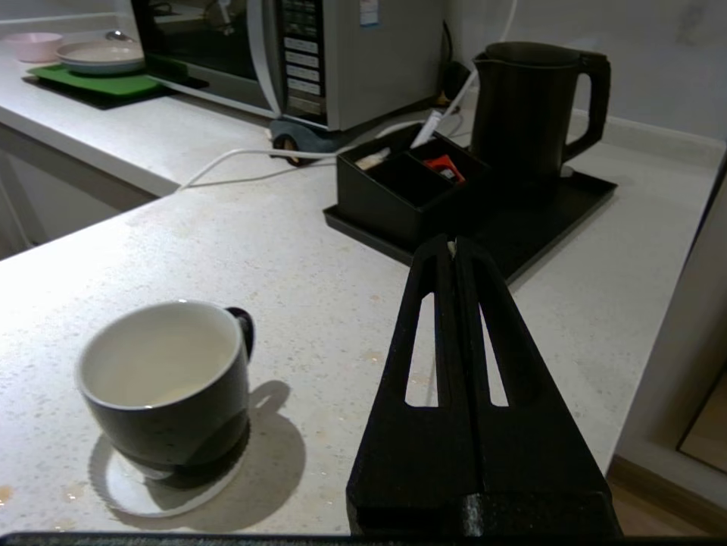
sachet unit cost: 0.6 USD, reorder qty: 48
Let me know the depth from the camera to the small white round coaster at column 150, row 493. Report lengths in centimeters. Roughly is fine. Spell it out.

Thirty-three centimetres

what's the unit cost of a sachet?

The unit cost of a sachet is 0.6 USD.

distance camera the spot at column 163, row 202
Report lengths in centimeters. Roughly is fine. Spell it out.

Sixty-six centimetres

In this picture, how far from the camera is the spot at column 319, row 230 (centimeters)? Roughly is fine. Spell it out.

Sixty centimetres

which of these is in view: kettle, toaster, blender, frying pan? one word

Kettle

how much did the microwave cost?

Can't tell from the photo

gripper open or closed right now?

Closed

